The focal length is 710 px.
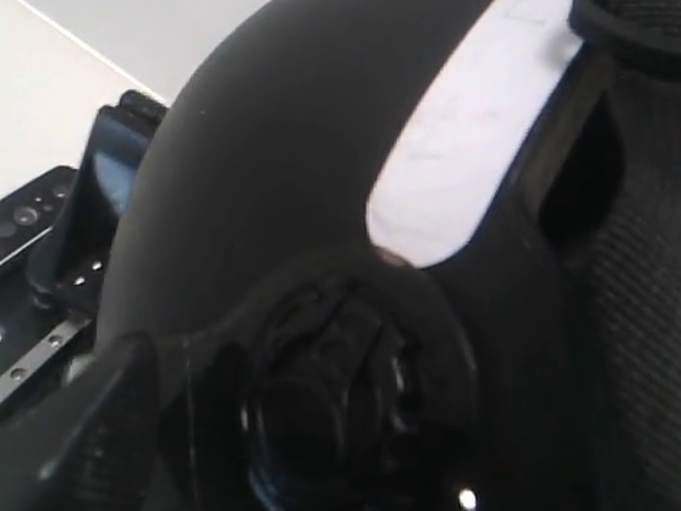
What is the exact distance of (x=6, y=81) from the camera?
0.71 m

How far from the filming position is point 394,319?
0.263ft

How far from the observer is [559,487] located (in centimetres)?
7.0

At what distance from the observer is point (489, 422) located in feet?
0.24
